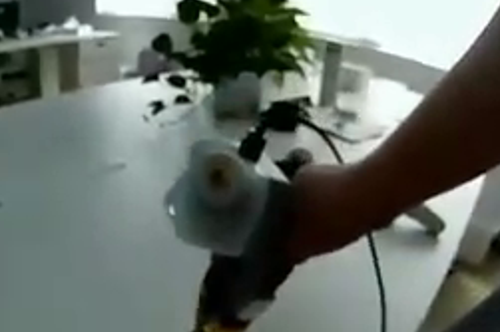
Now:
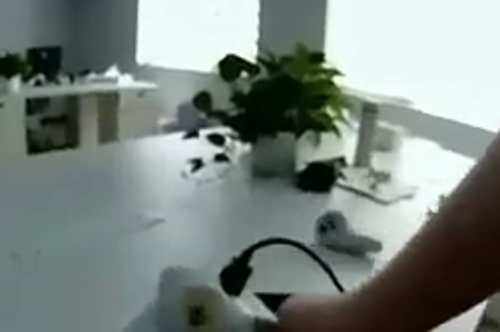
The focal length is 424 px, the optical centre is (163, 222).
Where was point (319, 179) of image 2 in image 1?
[285, 119]
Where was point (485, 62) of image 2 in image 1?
[451, 6]
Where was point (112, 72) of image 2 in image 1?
[71, 23]
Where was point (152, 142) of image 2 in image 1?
[114, 87]
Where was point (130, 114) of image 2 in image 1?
[91, 64]
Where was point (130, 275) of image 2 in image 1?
[96, 220]
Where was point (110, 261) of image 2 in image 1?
[76, 208]
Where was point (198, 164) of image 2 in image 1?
[159, 106]
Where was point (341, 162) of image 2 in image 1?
[306, 101]
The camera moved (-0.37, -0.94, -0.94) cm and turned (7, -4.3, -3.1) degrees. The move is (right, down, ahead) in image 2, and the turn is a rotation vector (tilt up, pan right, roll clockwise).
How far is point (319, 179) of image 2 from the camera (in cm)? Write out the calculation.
In image 1: (285, 119)
Lens distortion: too large to triangulate
Depth by eye ≈ 103.1 cm
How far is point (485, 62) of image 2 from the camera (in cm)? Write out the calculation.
In image 1: (451, 6)
Lens distortion: too large to triangulate
Depth by eye ≈ 186.4 cm
